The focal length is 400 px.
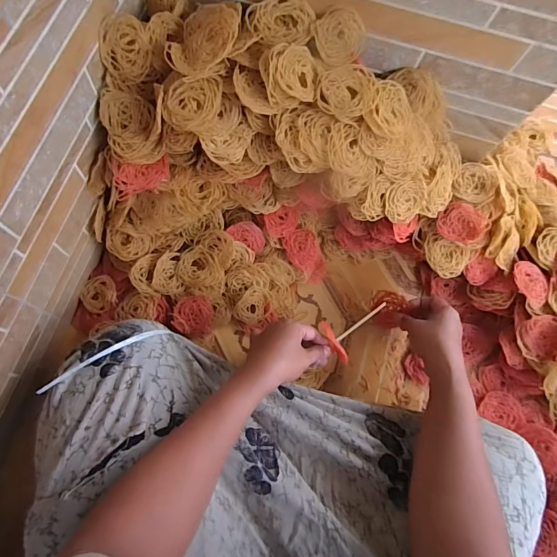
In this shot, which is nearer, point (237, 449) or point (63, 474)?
point (63, 474)

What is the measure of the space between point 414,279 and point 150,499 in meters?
0.50

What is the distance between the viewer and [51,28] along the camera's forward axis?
342mm

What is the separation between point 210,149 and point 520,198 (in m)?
0.48

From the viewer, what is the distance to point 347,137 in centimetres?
45.6

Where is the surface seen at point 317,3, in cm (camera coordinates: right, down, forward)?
(4.2, -30.7, 44.6)

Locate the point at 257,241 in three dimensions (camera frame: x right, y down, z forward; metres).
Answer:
(-0.033, -0.055, 0.574)

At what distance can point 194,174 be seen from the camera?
48.5cm

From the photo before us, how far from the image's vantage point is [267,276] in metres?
0.58

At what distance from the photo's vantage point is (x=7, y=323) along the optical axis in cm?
41.2

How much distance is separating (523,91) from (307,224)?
0.989 feet

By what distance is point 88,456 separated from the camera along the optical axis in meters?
0.37

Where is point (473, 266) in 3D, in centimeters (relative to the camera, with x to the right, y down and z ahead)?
(28.0, -1.8, 60.2)

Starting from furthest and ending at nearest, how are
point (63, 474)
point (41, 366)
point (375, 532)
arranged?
point (41, 366)
point (375, 532)
point (63, 474)

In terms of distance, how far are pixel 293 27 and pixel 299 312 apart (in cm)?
37.7

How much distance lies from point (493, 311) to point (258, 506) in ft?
1.42

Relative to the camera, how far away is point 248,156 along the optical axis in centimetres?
46.3

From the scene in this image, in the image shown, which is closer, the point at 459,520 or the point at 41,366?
the point at 459,520

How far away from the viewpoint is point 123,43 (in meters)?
0.42

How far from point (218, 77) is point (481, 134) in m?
0.37

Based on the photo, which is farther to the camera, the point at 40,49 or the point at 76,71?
the point at 76,71

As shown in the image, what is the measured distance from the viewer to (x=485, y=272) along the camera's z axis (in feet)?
2.00

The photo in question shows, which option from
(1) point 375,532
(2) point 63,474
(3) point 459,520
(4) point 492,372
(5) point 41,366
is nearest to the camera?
(2) point 63,474
